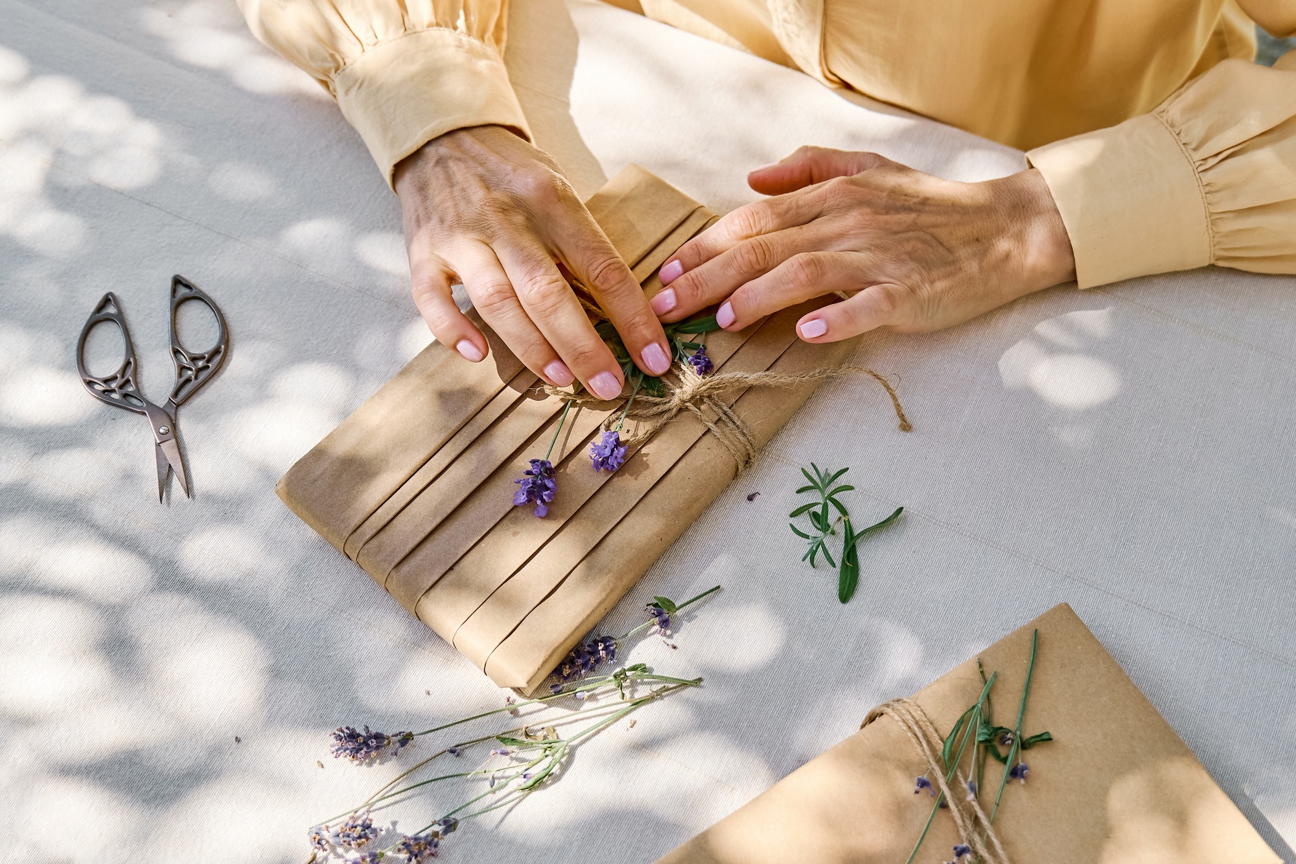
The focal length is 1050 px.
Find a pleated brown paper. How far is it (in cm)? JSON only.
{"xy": [490, 435], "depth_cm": 46.9}
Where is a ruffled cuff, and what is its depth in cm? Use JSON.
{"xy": [424, 93], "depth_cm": 54.3}
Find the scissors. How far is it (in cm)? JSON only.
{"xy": [183, 376], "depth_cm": 49.8}
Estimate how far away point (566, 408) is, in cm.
47.7
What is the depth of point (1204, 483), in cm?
47.0
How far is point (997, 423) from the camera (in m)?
0.487
